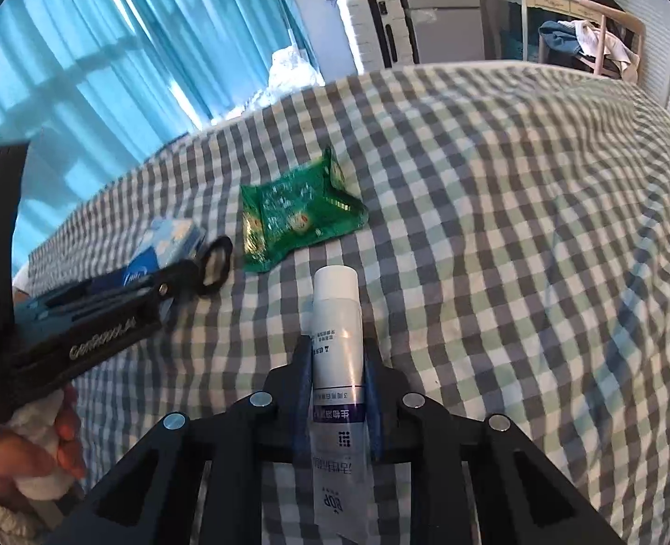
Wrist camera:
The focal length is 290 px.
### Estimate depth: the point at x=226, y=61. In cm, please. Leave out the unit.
136.4

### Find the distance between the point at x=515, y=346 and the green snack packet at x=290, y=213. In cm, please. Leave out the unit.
13.9

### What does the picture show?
A black gripper is holding a white tube over a checkered cloth, with a green packet lying just beyond it.

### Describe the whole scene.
A black gripper holds a white tube with a white cap and a purple band above a checkered cloth. A shiny green packet lies on the cloth, with a blue and white packet and another black gripper, held by a hand, to the left. Blue curtains and a wooden chair with clothes on it are in the background.

